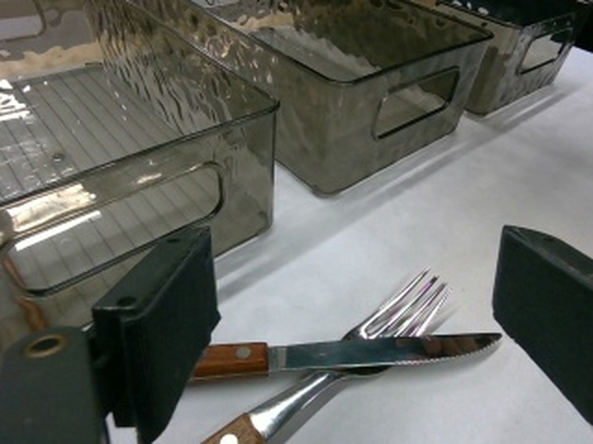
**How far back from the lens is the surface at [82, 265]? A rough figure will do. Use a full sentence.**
The surface at [82, 265] is at a depth of 20 cm.

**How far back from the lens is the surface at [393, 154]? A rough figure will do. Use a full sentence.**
The surface at [393, 154] is at a depth of 27 cm.

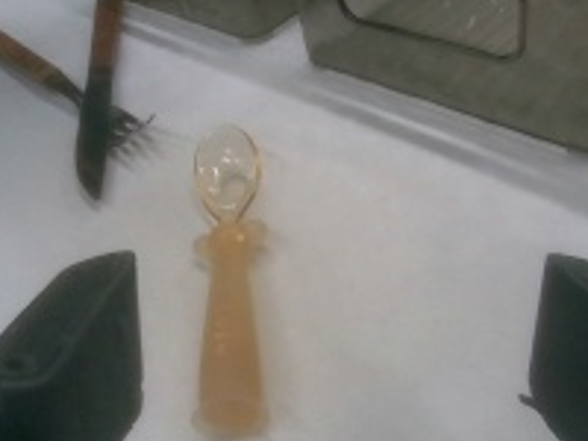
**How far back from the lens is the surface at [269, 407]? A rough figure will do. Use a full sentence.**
The surface at [269, 407] is at a depth of 18 cm.

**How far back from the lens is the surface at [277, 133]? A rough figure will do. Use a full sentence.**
The surface at [277, 133] is at a depth of 28 cm.

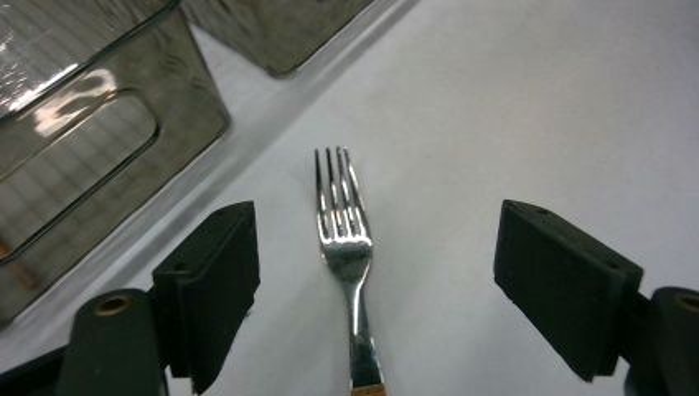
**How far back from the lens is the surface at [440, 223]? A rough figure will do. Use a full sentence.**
The surface at [440, 223] is at a depth of 18 cm.

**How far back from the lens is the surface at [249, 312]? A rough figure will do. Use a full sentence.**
The surface at [249, 312] is at a depth of 16 cm.

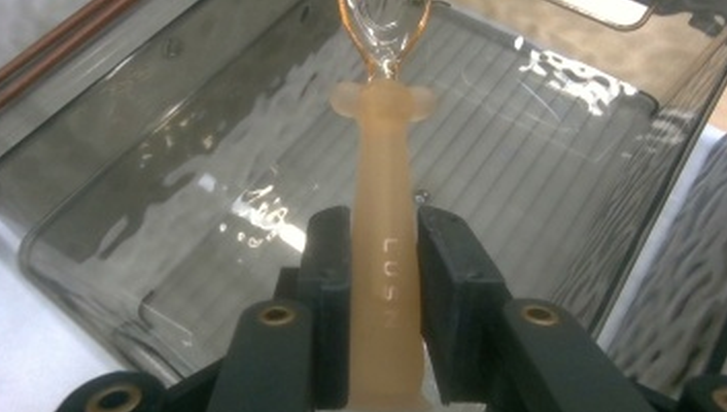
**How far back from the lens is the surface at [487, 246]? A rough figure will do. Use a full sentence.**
The surface at [487, 246] is at a depth of 22 cm.

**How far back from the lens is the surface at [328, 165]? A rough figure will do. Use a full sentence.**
The surface at [328, 165] is at a depth of 23 cm.

